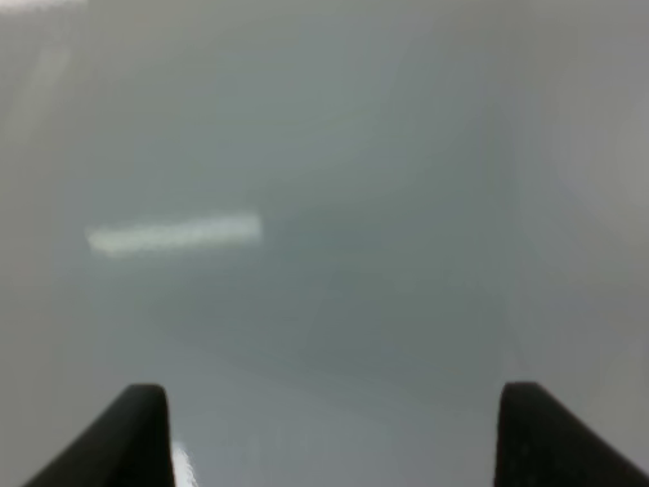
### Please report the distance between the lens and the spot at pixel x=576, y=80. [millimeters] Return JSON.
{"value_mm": 301}

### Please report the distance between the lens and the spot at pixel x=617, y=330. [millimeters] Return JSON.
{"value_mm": 323}

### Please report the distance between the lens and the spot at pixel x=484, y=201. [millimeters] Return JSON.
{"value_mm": 292}

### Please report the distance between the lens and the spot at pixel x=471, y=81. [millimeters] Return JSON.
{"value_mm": 286}

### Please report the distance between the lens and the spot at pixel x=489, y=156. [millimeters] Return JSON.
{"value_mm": 291}

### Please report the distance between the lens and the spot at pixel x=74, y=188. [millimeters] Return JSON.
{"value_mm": 257}

